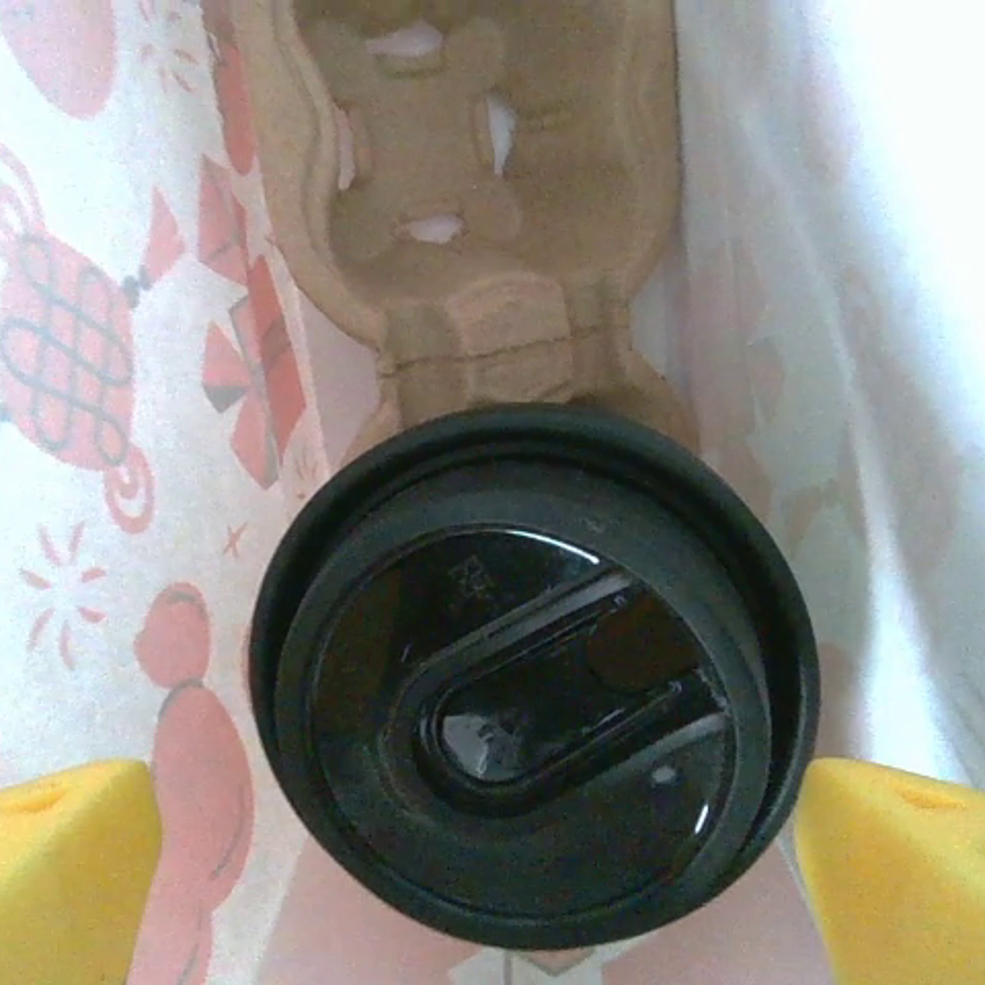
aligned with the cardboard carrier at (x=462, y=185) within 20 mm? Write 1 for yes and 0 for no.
0
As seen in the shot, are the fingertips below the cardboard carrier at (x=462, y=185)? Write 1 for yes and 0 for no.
1.
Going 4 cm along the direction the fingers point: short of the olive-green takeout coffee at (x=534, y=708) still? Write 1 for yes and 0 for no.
0
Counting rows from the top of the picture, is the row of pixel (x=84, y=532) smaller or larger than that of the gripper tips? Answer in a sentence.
The row number is smaller for pixel (x=84, y=532).
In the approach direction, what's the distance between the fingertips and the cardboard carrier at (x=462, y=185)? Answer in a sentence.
The approach-axis offset between the TCP and the cardboard carrier at (x=462, y=185) is 16.1 cm.
